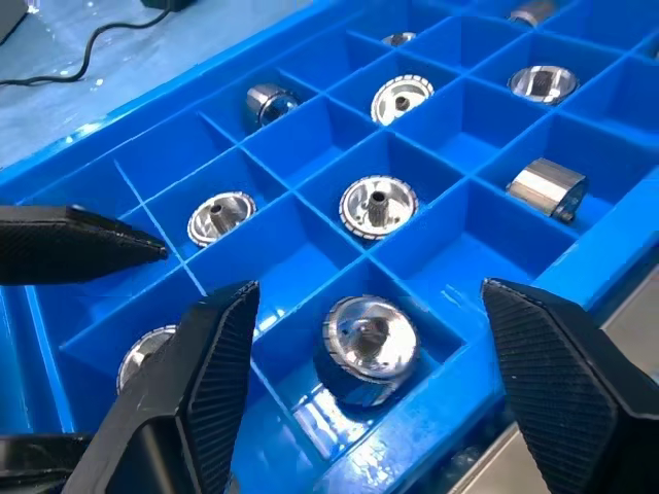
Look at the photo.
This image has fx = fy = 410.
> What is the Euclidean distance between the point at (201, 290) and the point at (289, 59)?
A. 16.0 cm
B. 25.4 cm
A. 16.0 cm
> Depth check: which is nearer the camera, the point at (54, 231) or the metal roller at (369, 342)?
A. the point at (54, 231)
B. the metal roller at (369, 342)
A. the point at (54, 231)
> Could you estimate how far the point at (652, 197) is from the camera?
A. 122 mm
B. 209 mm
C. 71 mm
A. 122 mm
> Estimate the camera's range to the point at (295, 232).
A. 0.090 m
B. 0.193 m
B. 0.193 m
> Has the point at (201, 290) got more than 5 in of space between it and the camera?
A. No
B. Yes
B. Yes
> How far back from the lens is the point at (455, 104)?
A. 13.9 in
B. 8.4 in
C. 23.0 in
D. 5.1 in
B. 8.4 in
